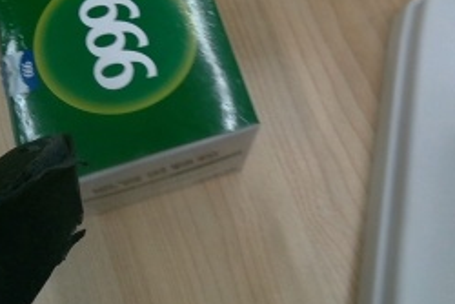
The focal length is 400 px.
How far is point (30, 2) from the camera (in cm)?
13.5
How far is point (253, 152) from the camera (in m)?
0.203
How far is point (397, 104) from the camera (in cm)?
19.9
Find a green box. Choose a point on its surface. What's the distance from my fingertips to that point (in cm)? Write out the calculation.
Where the fingertips would meet: at (272, 146), depth: about 11.2 cm
Green box: at (122, 77), depth: about 13.0 cm
Forward = object depth - fingertip depth = 13.0 - 11.2 = 1.8 cm
Right of the fingertips: about -4.8 cm
Down from the fingertips: about -2.2 cm
Total distance = sqrt(forward^2 + right^2 + down^2) = sqrt(1.8^2 + (-4.8)^2 + (-2.2)^2) = 5.6 cm
